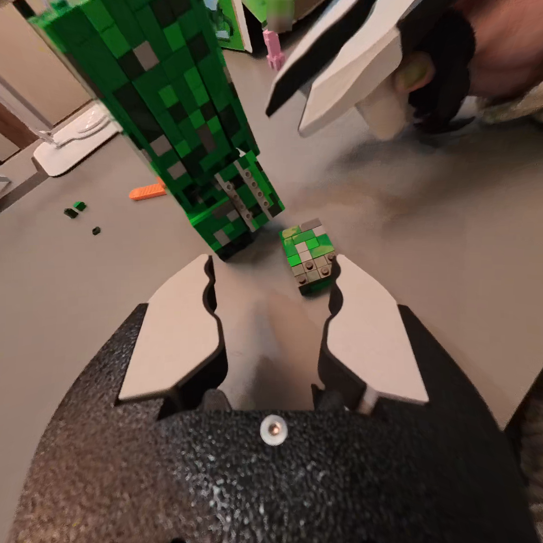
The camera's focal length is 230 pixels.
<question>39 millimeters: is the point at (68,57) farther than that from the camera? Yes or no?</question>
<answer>Yes.</answer>
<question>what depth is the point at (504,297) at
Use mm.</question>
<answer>Around 131 millimeters.</answer>
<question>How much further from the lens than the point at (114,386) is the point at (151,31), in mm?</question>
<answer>Around 35 millimeters.</answer>
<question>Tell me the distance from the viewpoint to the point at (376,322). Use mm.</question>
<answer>Around 82 millimeters.</answer>
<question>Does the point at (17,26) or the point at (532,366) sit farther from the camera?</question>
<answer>The point at (17,26).</answer>
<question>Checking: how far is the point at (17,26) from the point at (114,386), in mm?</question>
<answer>Around 3976 millimeters.</answer>
